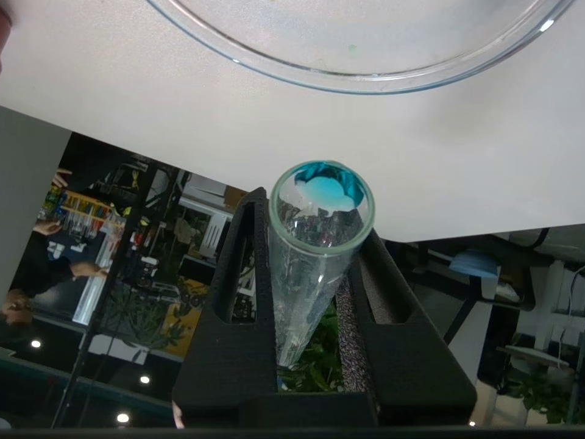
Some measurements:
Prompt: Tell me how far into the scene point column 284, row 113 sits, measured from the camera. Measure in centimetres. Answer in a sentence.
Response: Measured from the camera, point column 284, row 113 is 23 cm away.

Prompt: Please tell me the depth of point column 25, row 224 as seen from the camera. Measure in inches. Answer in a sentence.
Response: The distance from the camera to point column 25, row 224 is 31 in.

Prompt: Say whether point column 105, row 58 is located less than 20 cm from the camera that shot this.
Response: no

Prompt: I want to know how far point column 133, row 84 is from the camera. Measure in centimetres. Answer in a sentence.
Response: From the lens, point column 133, row 84 is about 26 cm away.

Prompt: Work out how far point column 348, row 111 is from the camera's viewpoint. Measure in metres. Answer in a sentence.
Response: From where the picture was taken, point column 348, row 111 is about 0.21 m away.

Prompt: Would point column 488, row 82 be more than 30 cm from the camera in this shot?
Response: no

